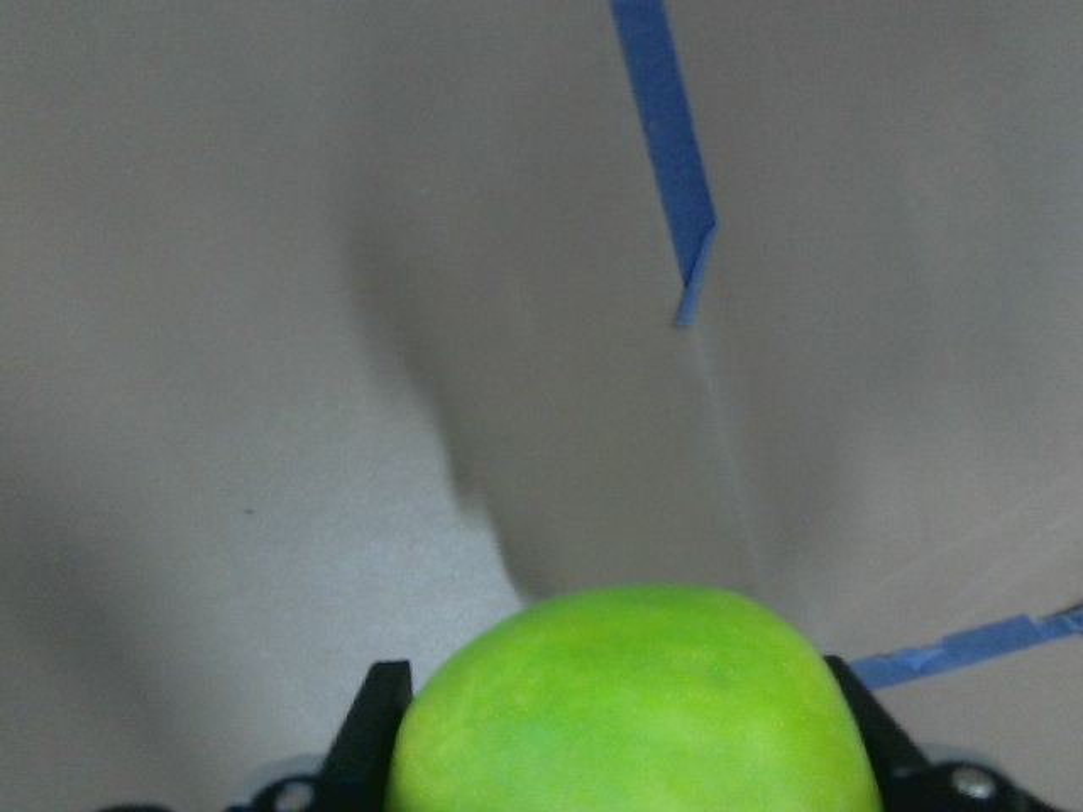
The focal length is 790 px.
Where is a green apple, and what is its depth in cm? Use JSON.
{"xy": [630, 697], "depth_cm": 12.3}
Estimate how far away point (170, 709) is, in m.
0.199
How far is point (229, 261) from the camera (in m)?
0.166
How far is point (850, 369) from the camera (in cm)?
17.1
